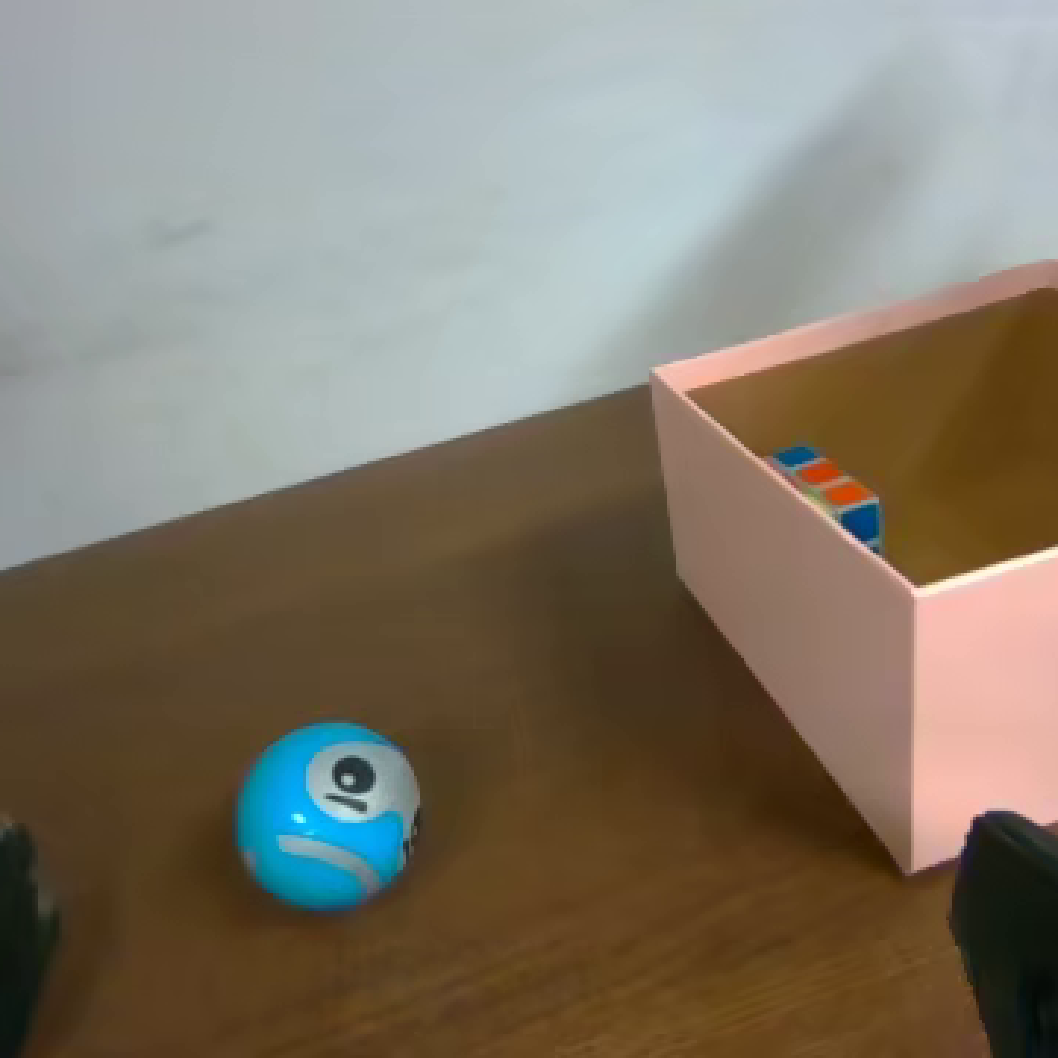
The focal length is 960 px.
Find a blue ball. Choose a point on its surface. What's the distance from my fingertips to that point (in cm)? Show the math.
Where the fingertips would meet: pixel (501, 869), depth: about 9.5 cm
Blue ball: pixel (327, 812), depth: about 28.6 cm
Ahead = object depth - fingertip depth = 28.6 - 9.5 = 19.1 cm
Right of the fingertips: about -5.4 cm
Down from the fingertips: about 5.0 cm
Total distance = sqrt(ahead^2 + right^2 + down^2) = sqrt(19.1^2 + (-5.4)^2 + 5.0^2) = 20.5 cm
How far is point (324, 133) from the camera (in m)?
0.533
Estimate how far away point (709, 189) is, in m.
0.598
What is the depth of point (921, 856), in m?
0.280
